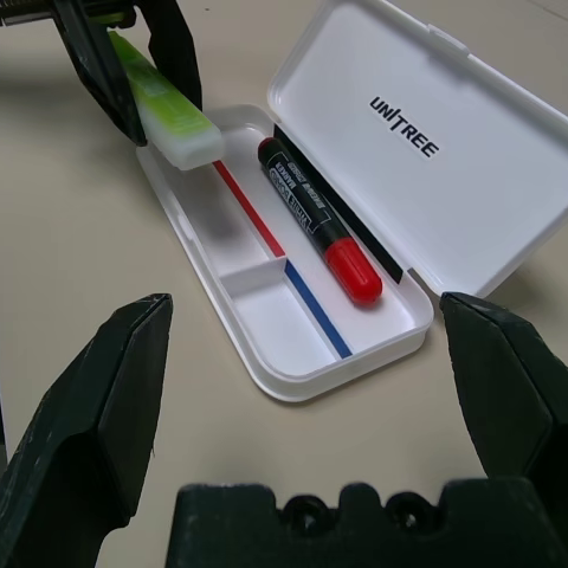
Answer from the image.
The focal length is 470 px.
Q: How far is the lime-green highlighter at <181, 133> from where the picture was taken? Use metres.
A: ~0.20 metres
